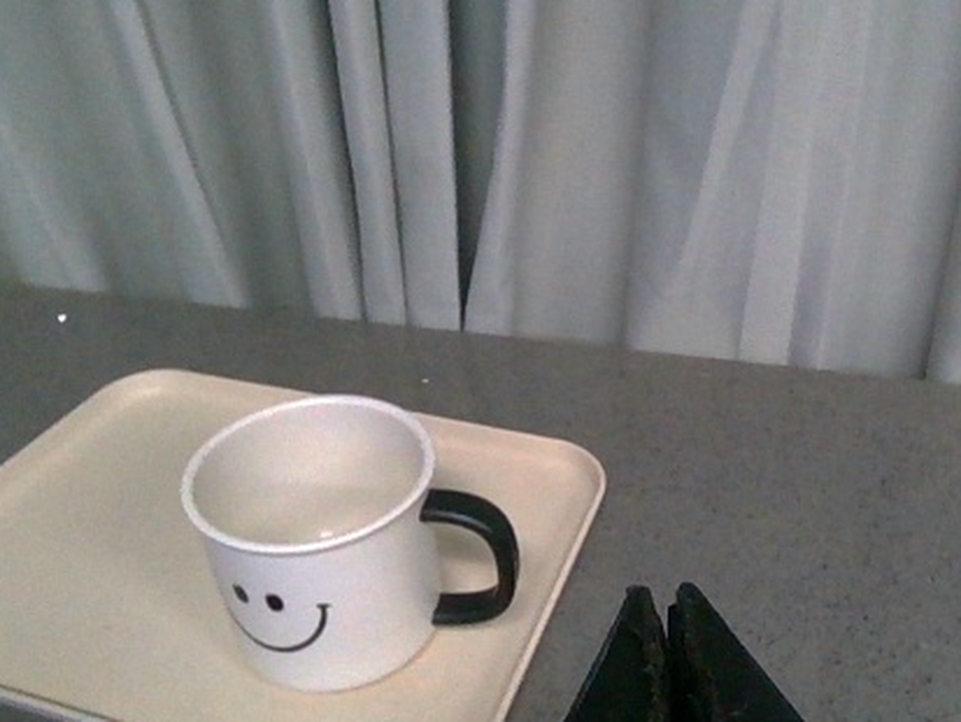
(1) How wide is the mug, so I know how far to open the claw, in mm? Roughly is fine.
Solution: ~90mm.
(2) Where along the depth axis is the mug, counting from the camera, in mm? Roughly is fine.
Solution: ~393mm.
